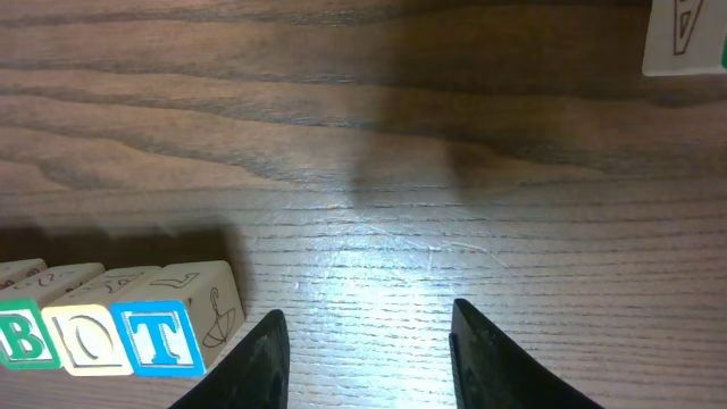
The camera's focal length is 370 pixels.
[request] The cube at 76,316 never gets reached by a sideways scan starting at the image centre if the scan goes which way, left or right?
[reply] Right.
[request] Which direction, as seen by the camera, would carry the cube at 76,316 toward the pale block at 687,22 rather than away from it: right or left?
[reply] Right.
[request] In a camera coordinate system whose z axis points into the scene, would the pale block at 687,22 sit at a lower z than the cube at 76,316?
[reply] Yes.
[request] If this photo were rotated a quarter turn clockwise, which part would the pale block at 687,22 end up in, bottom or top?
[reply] Bottom.
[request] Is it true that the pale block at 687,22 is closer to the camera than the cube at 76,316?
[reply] Yes.
